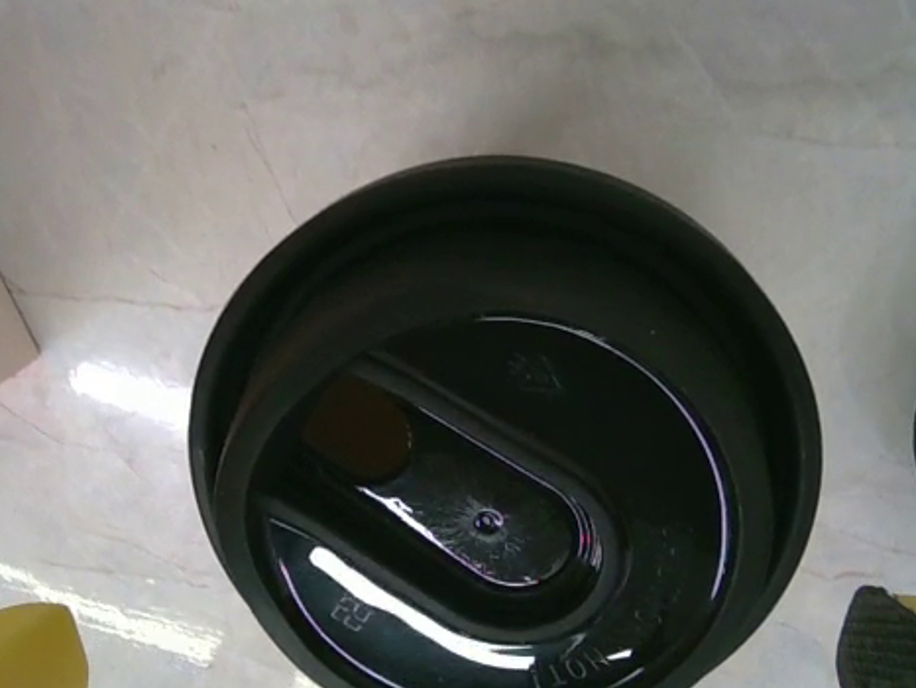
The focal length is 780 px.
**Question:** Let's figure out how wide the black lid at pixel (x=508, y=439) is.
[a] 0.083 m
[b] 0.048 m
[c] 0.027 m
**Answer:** a

